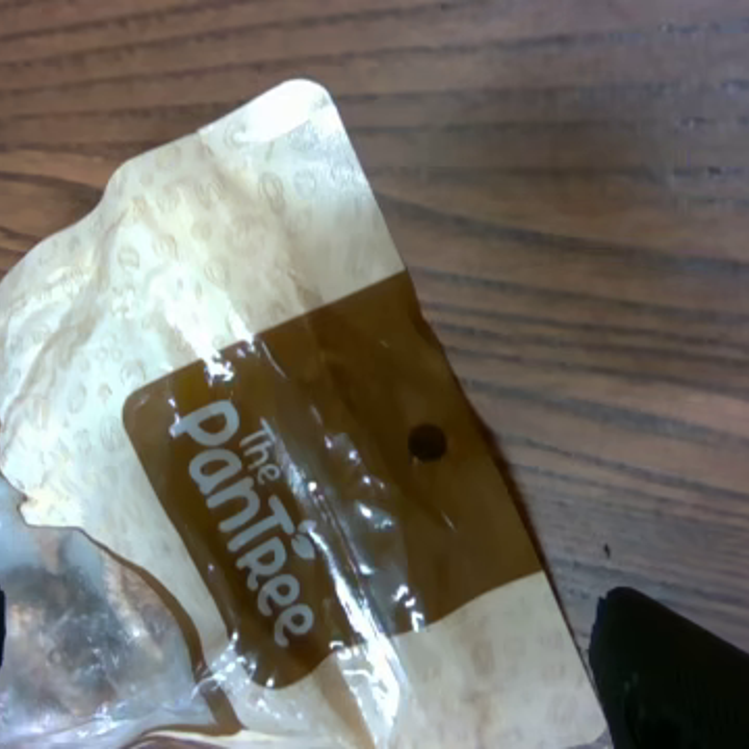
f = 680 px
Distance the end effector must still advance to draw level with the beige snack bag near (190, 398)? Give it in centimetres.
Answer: 4.9 cm
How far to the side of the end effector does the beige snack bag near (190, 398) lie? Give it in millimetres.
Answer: 23 mm left
